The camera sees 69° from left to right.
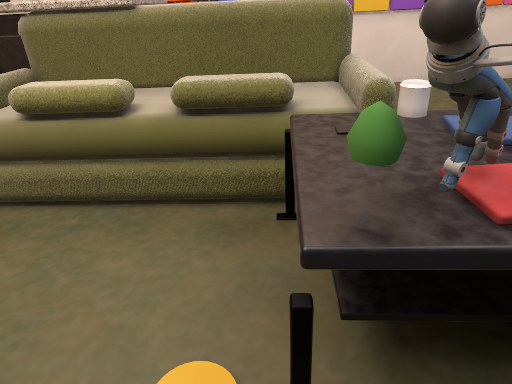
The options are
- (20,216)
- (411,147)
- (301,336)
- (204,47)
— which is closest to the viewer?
(301,336)

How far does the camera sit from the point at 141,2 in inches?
85.00

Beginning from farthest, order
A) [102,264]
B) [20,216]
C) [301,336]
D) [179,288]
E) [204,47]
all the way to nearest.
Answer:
[204,47] > [20,216] > [102,264] > [179,288] > [301,336]

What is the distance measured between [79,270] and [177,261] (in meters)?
0.359

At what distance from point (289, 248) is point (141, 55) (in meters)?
1.456

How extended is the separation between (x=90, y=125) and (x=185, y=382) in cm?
121.6

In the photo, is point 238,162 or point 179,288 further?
point 238,162

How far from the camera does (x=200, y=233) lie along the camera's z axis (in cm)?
154.3

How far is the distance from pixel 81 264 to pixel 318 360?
36.96 inches

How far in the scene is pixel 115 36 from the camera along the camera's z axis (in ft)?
6.842

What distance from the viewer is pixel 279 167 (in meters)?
1.660

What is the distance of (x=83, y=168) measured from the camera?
1732 millimetres

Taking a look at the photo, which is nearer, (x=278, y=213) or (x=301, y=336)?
(x=301, y=336)

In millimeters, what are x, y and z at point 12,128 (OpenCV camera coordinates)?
(-1116, -291, 1693)

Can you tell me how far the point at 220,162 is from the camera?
1.689 metres

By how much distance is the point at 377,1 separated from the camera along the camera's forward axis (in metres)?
3.650

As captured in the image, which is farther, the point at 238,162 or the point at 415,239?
the point at 238,162

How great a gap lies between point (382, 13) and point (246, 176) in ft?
9.768

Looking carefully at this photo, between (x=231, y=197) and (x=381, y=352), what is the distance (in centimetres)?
97.9

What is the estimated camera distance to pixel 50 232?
5.268ft

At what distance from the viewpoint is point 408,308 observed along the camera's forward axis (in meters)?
0.852

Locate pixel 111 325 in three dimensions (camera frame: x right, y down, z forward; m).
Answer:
(-0.437, 0.404, 1.118)

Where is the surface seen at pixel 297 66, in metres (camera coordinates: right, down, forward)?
(0.236, -0.714, 2.101)
